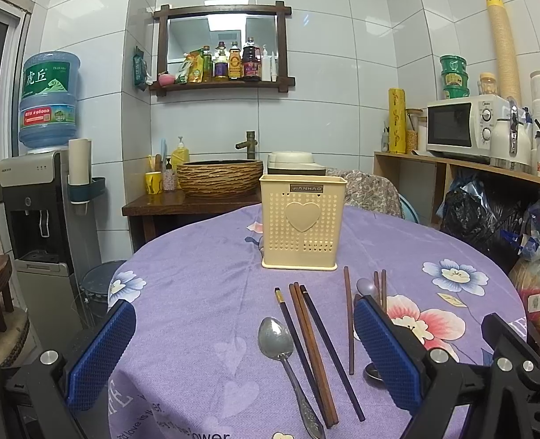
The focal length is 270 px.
pixel (146, 173) camera depth = 4.1 feet
pixel (150, 99) to pixel (218, 404) straight line = 4.9 feet
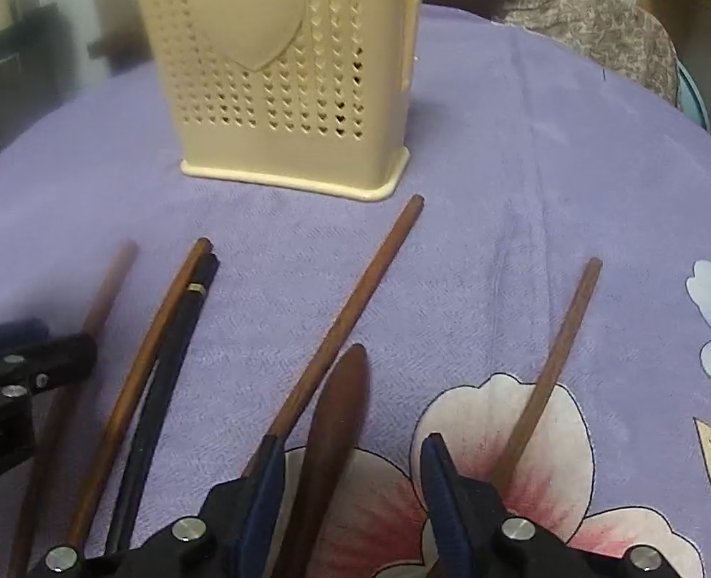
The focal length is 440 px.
pixel (18, 193) camera depth = 0.8 feet
pixel (26, 396) to pixel (598, 316) straight line = 0.7 feet
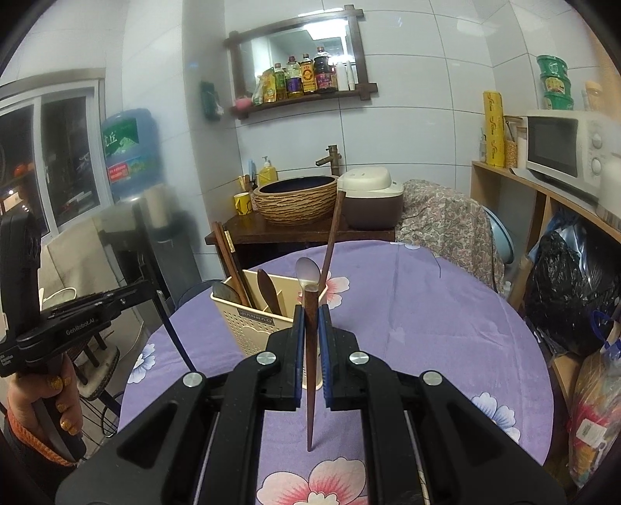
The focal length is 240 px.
pixel (217, 158) camera depth = 3.5 feet
pixel (279, 404) to pixel (139, 126) straight line = 3.7 feet
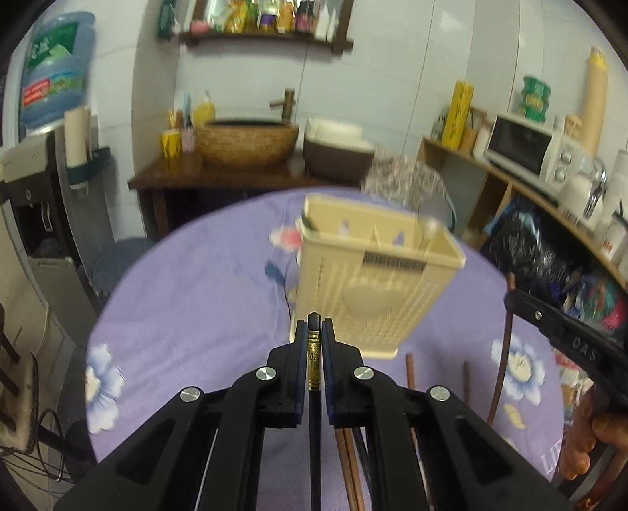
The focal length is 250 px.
pixel (128, 414) camera depth = 0.5 feet
pixel (412, 63) to pixel (230, 242) straight line = 4.1 feet
